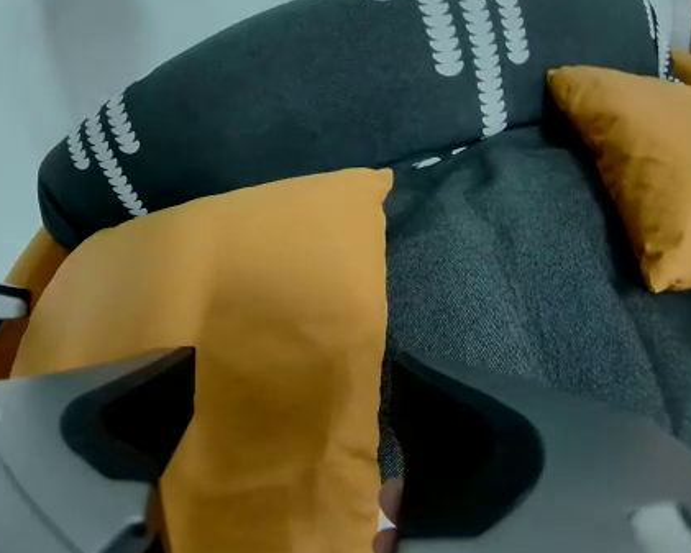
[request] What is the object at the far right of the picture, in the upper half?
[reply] A yellow-orange pillow
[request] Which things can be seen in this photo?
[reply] Yellow-orange pillows, a dark sofa with a white leaf-like pattern, gripper jaws and a bit of someone's fingers are in view.
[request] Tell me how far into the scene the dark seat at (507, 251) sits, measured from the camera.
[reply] Depth: 23.8 cm.
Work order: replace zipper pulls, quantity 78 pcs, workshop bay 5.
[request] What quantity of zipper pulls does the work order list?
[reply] 78 pcs
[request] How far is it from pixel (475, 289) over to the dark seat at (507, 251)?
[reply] About 6.1 cm apart.
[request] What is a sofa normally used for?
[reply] It is used for sitting or lounging on.
